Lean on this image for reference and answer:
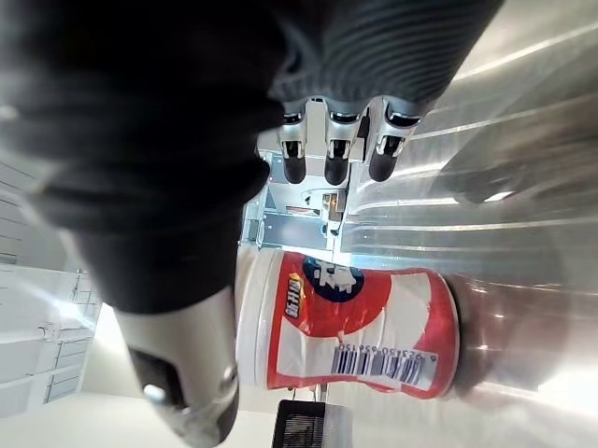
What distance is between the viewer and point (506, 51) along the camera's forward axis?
135 millimetres

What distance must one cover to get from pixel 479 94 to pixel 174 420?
0.203m

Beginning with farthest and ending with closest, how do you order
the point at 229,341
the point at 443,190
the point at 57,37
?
1. the point at 443,190
2. the point at 229,341
3. the point at 57,37

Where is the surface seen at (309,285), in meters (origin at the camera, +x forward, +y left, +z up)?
(0.131, -0.009, -0.024)

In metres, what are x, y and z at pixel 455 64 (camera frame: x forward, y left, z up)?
(0.077, -0.045, 0.047)

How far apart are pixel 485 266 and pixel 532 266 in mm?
27

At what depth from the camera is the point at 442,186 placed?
0.188 metres

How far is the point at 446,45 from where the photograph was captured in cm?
6.8

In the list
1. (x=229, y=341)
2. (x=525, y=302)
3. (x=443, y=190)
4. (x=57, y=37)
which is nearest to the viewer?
(x=57, y=37)

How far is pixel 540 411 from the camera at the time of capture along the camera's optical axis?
0.102 metres

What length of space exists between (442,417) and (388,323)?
85mm

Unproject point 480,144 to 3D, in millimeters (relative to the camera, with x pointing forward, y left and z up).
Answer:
(152, -102, 49)

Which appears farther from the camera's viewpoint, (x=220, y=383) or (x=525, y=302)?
(x=525, y=302)

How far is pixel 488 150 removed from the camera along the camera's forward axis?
145mm

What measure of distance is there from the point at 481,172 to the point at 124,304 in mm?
170

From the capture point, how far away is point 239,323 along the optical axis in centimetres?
12.2

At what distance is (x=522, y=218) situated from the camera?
0.394 feet

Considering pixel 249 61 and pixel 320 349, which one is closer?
pixel 249 61

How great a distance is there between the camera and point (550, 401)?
0.098 metres

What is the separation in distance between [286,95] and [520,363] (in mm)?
136

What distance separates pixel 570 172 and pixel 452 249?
75 millimetres

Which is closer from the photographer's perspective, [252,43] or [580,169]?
[252,43]

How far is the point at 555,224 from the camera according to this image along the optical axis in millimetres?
105
